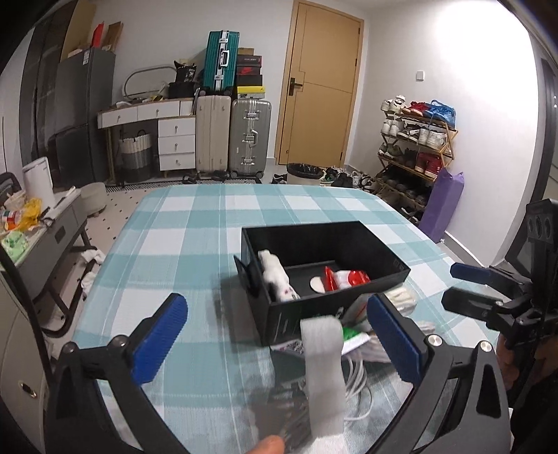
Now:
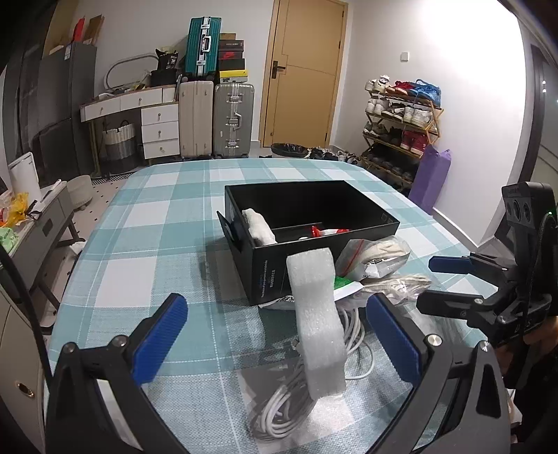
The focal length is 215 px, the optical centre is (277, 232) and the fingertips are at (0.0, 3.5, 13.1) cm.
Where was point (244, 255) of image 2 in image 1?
[259, 301]
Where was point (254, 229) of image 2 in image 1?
[269, 273]
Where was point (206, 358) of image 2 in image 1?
[220, 393]
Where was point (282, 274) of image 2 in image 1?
[294, 322]
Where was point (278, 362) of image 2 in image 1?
[286, 400]
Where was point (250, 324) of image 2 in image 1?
[262, 365]
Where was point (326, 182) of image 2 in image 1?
[341, 223]
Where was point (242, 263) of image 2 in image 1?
[257, 307]
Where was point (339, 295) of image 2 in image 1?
[346, 348]
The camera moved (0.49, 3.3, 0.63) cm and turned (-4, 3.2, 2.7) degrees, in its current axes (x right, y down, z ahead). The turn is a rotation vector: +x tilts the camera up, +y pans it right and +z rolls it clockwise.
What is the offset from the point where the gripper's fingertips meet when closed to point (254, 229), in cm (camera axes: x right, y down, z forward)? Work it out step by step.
Same point in image 1: (269, 273)
Lens distortion: small
Corrected for the turn = (269, 273) rotated by (4, -3.2, -2.7) degrees = (259, 258)
Shift in y = 258 − 229 = 29 px
Pixels from centre = 258 − 232 = 26 px
Depth = (focal length × move down − pixels from centre × move ahead) / shift = (215 × 3.3 − 26 × 0.63) / 29 = (709.5 − 16.38) / 29 = 693.12 / 29 = 23.9 cm
Right of the camera = (x − centre x) × depth / focal length = (254 − 277) × 23.9 / 215 = -2.6 cm
Down from the camera = (y − centre y) × depth / focal length = (229 − 232) × 23.9 / 215 = -0.3 cm
Offset = (right, down, depth) − fingertips = (-2.6, -0.3, 23.9) − (0.0, 3.5, 13.1) = (-2.6, -3.8, 10.8) cm
Between the fingers? no
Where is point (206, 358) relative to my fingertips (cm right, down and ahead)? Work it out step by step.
Same point in image 1: (220, 393)
Lens distortion: too large to triangulate
Estimated depth ≈ 14.7 cm
Right of the camera ≈ -5.8 cm
Down from the camera ≈ 10.3 cm
Offset = (right, down, depth) − fingertips = (-5.8, 10.3, 14.7) − (0.0, 3.5, 13.1) = (-5.8, 6.8, 1.6) cm
Between the fingers? no
